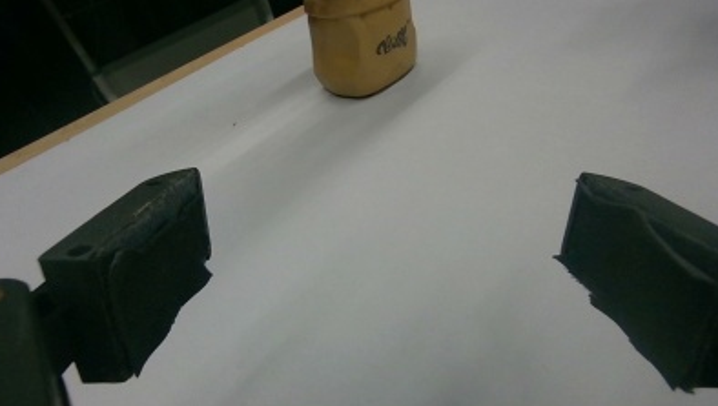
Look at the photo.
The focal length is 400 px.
[request] Camera distance of the point at (460, 306)?
[reply] ~160 mm.
[request] Looking at this photo, would you say the point at (285, 44) is nearer to the camera than the point at (438, 188)?
[reply] Nope.
[request] Where along the depth axis is the point at (503, 126), counting from the camera?
[reply] ~243 mm.
[request] From the camera, how far is the point at (225, 250)?
[reply] ~212 mm.
[request] Could you estimate how far the point at (491, 150) is from the camera?
[reply] ~229 mm.
[request] Along the viewing direction, how far away is the point at (272, 270)?
[reply] ~195 mm.
